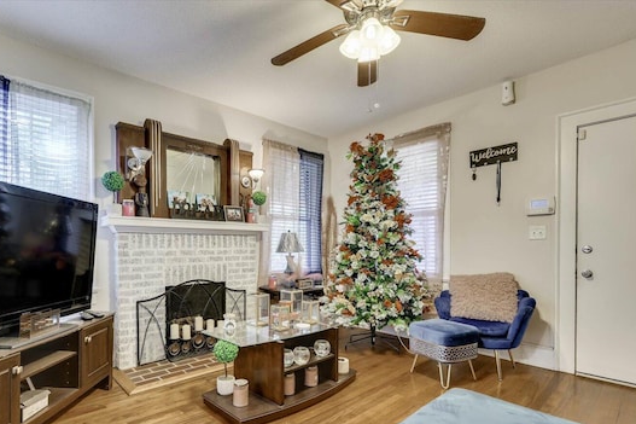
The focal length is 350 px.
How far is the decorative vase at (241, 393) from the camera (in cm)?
231.2
